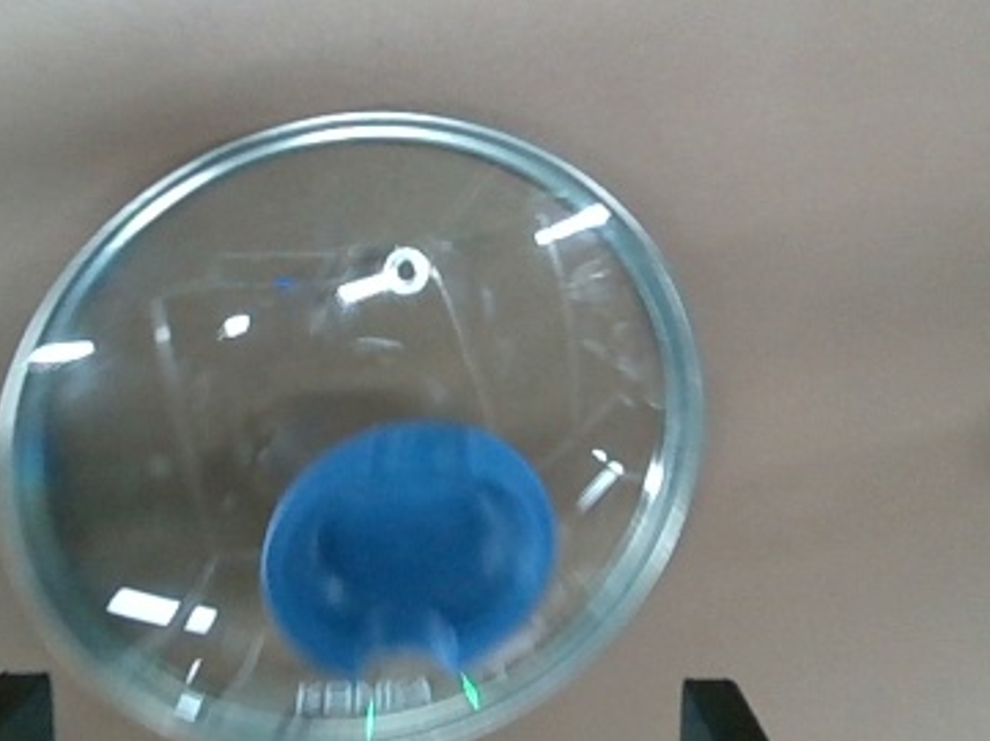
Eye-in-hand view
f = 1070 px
### To reach the lid at pixel <355, 410>, how far do I go left or right, up or down, forward or back? In centimeters, please. Reply in plain English.
1.1 cm to the left, 2.5 cm up and 10.5 cm forward to get there.

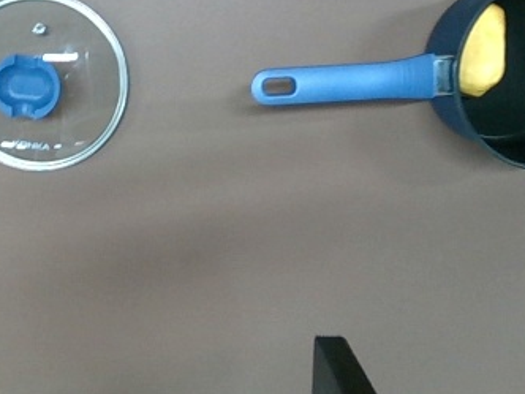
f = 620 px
### To reach the lid at pixel <37, 65>, how far do I go left or right, up or down, forward or back? In centimeters, please. Reply in plain English.
11.3 cm to the left, 7.3 cm up and 39.2 cm forward to get there.

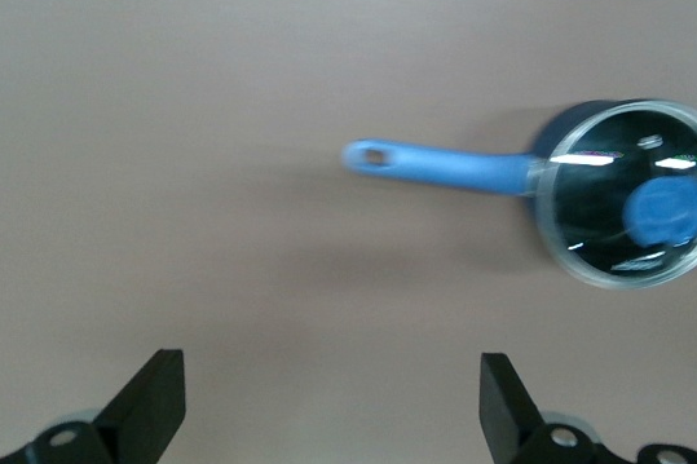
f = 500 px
### To reach the lid at pixel <636, 189>, how far do I go left or right, up or down, forward or back? In centimeters, please. Reply in plain English.
23.8 cm to the right, 2.5 cm up and 25.9 cm forward to get there.

